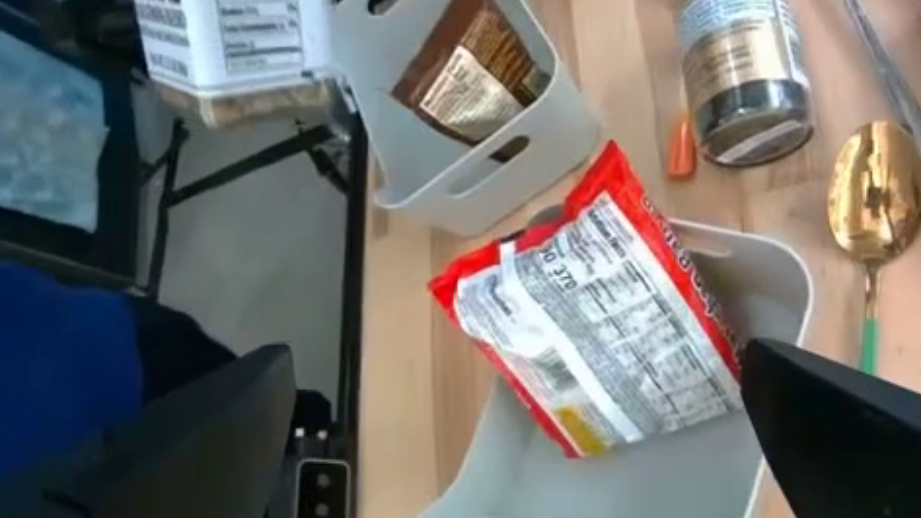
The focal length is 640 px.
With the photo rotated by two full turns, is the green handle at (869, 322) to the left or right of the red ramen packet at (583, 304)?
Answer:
Right
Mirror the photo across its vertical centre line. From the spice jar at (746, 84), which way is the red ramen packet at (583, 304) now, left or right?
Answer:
Right
